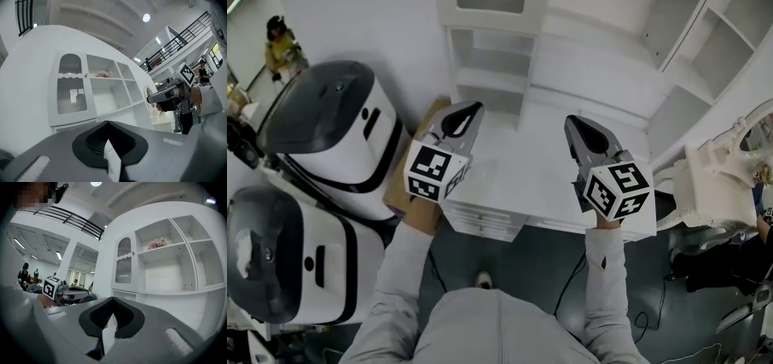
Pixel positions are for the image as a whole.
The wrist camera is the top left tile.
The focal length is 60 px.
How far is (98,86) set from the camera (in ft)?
2.264

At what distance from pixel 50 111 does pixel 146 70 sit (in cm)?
521.3

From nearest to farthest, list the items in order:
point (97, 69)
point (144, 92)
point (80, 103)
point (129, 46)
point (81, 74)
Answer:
point (80, 103), point (81, 74), point (97, 69), point (144, 92), point (129, 46)

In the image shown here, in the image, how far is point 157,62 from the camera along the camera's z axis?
3.529 m

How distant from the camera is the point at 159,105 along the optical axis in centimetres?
20.3

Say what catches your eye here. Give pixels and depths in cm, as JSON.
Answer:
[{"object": "small knob", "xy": [85, 75], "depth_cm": 43.8}]

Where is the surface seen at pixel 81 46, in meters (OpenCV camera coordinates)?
(-0.557, -0.797, 0.882)

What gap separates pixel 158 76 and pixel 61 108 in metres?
4.923

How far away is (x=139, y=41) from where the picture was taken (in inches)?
150.59

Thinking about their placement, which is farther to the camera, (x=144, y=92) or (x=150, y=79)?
(x=150, y=79)

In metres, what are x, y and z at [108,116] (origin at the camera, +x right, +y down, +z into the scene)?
(-0.052, 0.298, 0.697)

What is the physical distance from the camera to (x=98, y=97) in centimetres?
71.0

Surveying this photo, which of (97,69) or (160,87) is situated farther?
(160,87)

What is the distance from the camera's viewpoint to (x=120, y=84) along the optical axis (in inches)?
29.16

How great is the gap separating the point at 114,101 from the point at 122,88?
20.3 centimetres

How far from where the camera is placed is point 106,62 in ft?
2.582

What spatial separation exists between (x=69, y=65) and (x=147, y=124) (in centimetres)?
114.0

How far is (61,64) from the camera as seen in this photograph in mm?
367
